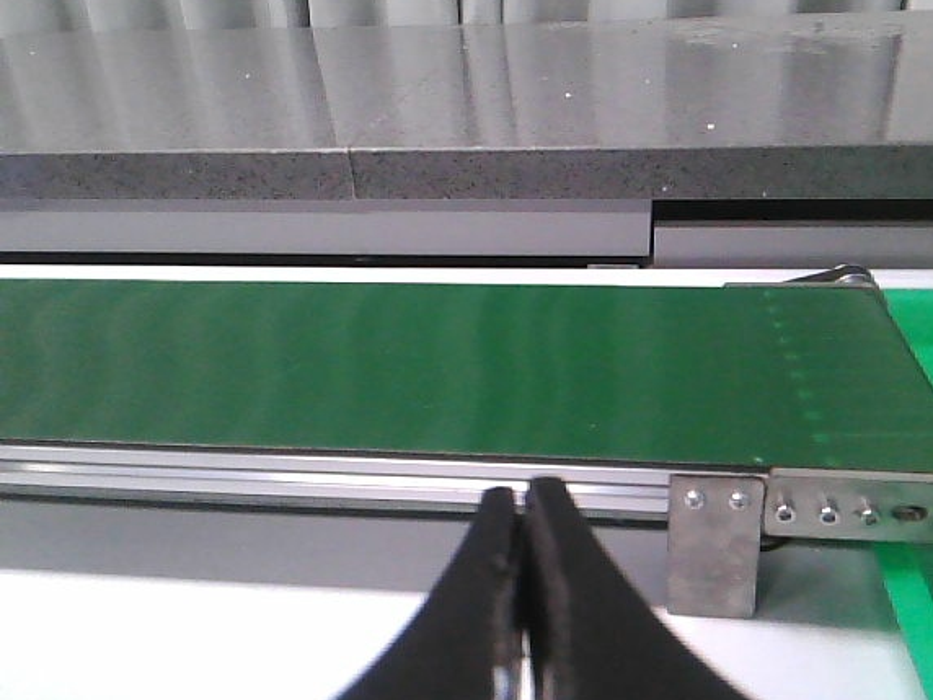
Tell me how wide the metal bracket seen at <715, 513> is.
~3.2 centimetres.
